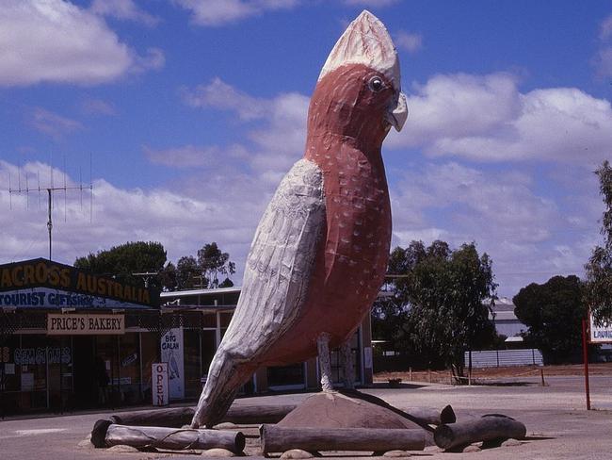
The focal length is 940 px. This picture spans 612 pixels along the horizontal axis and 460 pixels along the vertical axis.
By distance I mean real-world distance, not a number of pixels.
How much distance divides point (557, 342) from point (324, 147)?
58346 mm

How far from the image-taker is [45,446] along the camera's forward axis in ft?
56.9

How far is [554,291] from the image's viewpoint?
7362 cm

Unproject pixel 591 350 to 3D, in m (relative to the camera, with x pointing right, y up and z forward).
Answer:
(21.36, -8.98, 70.25)

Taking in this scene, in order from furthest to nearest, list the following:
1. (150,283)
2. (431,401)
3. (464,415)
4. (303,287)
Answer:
(150,283) > (431,401) > (464,415) > (303,287)

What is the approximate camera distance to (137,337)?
33.7 meters

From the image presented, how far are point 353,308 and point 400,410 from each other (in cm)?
207

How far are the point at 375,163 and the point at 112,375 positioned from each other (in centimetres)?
1956

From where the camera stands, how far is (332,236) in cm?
1503

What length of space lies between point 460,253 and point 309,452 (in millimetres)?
30714

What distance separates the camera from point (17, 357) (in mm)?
29469

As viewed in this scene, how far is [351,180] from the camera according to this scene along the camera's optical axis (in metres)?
15.2

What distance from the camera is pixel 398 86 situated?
15.6 metres

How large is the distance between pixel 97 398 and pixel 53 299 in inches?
169

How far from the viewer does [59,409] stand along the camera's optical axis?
95.9 feet

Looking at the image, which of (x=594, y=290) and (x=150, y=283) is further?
(x=150, y=283)

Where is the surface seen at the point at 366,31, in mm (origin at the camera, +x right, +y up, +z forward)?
(1021, 3334, 15805)

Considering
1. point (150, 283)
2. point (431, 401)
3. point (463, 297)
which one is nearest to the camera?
point (431, 401)

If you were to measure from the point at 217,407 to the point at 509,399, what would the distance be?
16291mm

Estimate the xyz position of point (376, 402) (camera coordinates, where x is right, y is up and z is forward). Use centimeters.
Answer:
(112, -276, 1498)

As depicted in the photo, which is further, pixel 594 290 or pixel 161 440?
pixel 594 290

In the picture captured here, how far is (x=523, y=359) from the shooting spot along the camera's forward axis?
68250 mm

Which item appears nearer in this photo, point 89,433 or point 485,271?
point 89,433
